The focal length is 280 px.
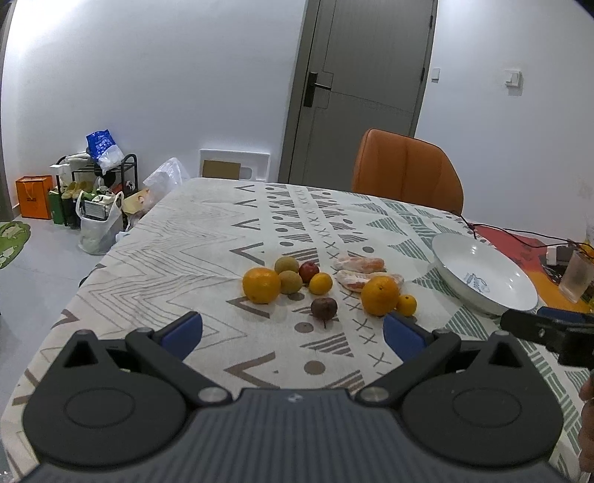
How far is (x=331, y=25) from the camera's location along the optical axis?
4.219 ft

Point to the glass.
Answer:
[577,276]

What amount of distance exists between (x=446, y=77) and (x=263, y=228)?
1.661m

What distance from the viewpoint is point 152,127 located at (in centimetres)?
150.7

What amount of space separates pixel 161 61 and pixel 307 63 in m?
0.924

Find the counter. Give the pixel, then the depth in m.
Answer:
(208,230), 0.377 m

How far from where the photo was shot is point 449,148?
4.385 feet

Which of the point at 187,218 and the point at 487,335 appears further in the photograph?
the point at 187,218

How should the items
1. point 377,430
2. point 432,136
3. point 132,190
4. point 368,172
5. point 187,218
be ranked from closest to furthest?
point 377,430
point 187,218
point 368,172
point 432,136
point 132,190

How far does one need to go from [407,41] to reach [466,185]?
1.078 m

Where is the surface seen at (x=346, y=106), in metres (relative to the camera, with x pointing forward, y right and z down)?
(1.574, 0.326, -0.903)

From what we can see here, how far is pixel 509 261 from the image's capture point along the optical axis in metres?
0.383

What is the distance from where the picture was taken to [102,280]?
247 mm

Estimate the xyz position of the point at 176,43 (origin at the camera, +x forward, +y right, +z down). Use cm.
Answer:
(124.7, -73.2, -126.7)

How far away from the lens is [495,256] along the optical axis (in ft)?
1.320

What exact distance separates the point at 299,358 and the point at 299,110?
1648 mm

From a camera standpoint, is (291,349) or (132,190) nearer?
(291,349)

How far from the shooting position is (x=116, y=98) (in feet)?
4.437

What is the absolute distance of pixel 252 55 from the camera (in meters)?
1.361
